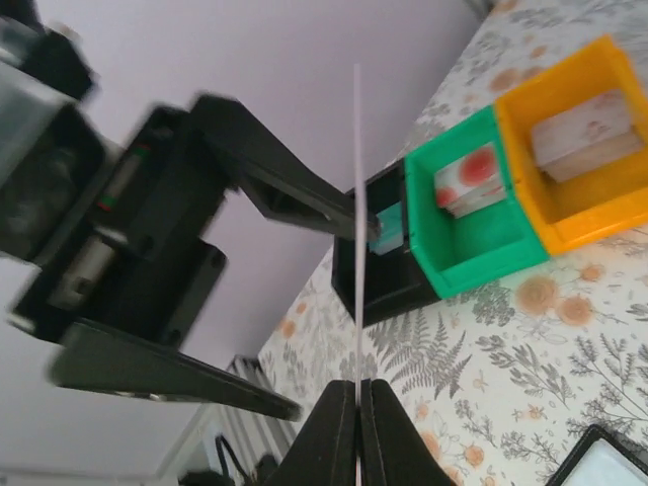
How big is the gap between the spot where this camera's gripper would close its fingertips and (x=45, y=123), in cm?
10.8

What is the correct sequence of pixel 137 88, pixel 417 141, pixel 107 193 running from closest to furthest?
pixel 107 193 < pixel 137 88 < pixel 417 141

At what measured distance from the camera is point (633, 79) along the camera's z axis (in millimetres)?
350

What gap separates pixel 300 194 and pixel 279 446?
0.51 m

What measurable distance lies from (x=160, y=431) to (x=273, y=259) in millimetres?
361

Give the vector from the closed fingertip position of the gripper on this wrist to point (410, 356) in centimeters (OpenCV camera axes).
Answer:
(9.2, 9.7, 39.9)

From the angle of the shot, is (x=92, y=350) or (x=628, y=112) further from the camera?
(x=628, y=112)

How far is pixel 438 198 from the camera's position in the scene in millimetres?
516

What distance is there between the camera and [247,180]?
0.618 feet

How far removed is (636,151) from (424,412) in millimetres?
333

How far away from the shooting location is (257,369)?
74.8 centimetres

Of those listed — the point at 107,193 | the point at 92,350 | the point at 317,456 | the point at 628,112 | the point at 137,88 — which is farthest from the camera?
the point at 137,88

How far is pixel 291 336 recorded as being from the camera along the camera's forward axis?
68.5 centimetres

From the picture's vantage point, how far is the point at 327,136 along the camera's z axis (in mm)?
686

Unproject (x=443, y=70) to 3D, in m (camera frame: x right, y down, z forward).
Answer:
(0.205, -0.294, 0.727)

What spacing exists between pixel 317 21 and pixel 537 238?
0.43m

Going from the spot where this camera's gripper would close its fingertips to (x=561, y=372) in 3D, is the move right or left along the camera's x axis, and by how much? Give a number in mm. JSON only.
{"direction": "right", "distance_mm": 199}

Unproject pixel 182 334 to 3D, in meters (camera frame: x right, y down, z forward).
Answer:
(-0.063, 0.041, 0.201)

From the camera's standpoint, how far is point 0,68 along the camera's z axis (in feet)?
0.36

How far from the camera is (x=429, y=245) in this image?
0.47m

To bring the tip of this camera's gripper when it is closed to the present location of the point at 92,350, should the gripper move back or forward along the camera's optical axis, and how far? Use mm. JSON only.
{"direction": "forward", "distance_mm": 49}

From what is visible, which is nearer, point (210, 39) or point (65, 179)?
point (65, 179)

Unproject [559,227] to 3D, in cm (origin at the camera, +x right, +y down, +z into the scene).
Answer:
(21.2, -1.4, 37.5)

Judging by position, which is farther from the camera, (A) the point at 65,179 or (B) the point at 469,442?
(B) the point at 469,442

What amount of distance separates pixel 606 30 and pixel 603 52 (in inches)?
5.56

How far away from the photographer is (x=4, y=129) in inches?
4.28

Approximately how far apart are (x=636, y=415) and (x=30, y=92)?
404 mm
